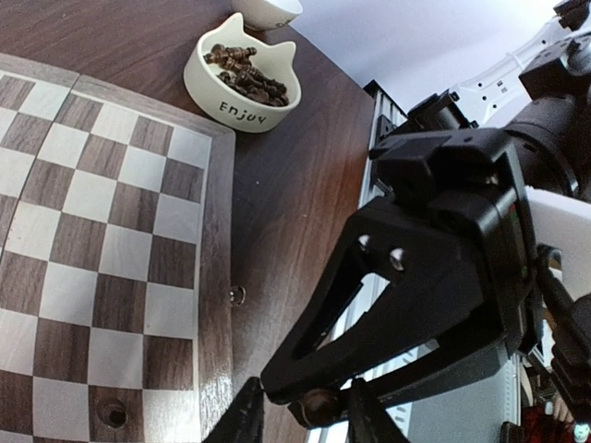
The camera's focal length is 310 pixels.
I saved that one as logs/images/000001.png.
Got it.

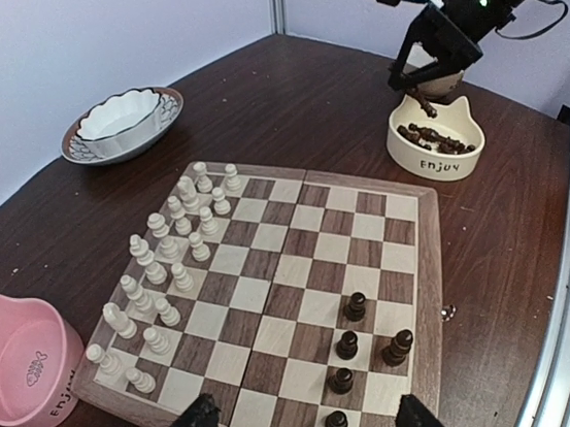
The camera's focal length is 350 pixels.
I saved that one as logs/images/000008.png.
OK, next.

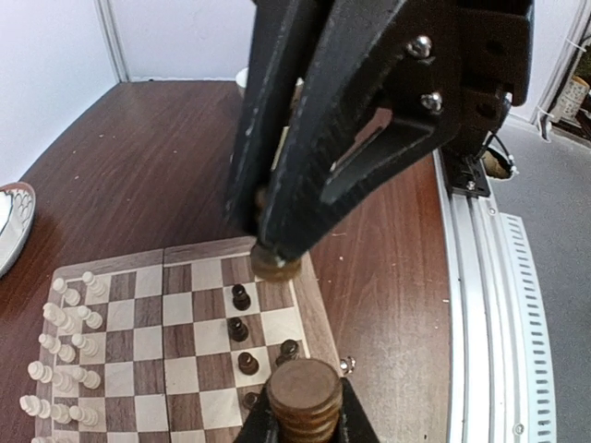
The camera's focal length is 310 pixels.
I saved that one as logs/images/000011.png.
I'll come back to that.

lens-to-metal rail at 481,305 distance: 11 inches
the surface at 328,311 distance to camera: 11 inches
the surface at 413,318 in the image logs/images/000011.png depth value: 11 inches
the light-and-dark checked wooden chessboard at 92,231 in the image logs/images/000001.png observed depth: 6 inches
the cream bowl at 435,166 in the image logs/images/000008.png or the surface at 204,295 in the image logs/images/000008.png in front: the surface at 204,295 in the image logs/images/000008.png
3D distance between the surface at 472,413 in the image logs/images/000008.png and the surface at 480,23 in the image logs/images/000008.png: 13 inches
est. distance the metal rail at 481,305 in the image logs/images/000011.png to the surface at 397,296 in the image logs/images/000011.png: 4 inches
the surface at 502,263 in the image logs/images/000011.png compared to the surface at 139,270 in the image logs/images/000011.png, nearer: the surface at 139,270 in the image logs/images/000011.png
